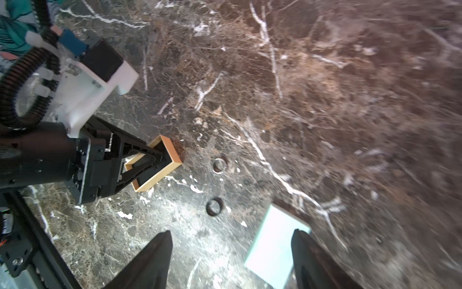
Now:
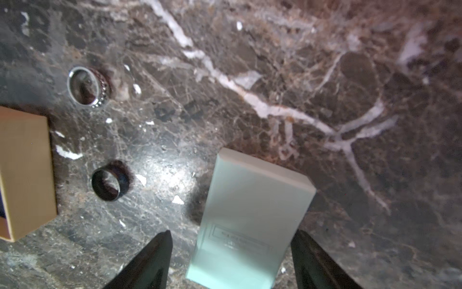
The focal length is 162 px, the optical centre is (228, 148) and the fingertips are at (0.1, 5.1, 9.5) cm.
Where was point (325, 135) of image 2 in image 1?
[316, 206]
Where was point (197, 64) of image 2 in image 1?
[266, 166]
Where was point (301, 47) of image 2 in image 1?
[307, 170]
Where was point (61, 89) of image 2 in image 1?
[204, 162]
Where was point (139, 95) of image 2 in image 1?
[238, 173]
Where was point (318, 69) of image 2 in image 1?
[314, 179]
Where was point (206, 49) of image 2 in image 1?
[270, 162]
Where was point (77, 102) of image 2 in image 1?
[210, 169]
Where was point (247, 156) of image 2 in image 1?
[282, 208]
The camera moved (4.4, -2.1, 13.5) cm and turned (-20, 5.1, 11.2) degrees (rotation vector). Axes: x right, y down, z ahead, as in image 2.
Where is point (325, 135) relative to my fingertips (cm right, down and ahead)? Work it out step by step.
Match in image 1: (316, 206)
Lens distortion: small
Without the rotation = (316, 206) rotated by (20, -5.1, -11.2) degrees = (298, 131)
Parallax in x = 298 - 325 = -27 px
Pixels from centre = 298 - 228 = 70 px
Depth = (focal length * move right - pixels from centre * move ahead) / parallax = (162 * 4.4 - 70 * 13.5) / (-27) = (712.8 - 945) / (-27) = -232.2 / (-27) = 8.6 cm
Right of the camera = (x - centre x) * depth / focal length = (325 - 228) * 8.6 / 162 = 5.1 cm
Down from the camera = (y - centre y) * depth / focal length = (135 - 148) * 8.6 / 162 = -0.7 cm
Offset = (right, down, depth) - fingertips = (5.1, -0.7, 8.6) - (0.1, 5.1, 9.5) = (5.0, -5.8, -0.9) cm
Between the fingers? no
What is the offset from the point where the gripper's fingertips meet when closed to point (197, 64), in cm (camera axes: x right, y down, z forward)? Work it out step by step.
Match in image 1: (266, 166)
Lens distortion: small
Without the rotation = (266, 166) rotated by (20, -5.1, -11.2) degrees = (249, 103)
Parallax in x = 249 - 197 = 52 px
Pixels from centre = 249 - 228 = 21 px
Depth = (focal length * move right - pixels from centre * move ahead) / parallax = (162 * 4.4 - 21 * 13.5) / 52 = (712.8 - 283.5) / 52 = 429.3 / 52 = 8.3 cm
Right of the camera ≈ -1.6 cm
Down from the camera ≈ -4.0 cm
Offset = (right, down, depth) - fingertips = (-1.6, -4.0, 8.3) - (0.1, 5.1, 9.5) = (-1.7, -9.1, -1.2) cm
Between the fingers? no
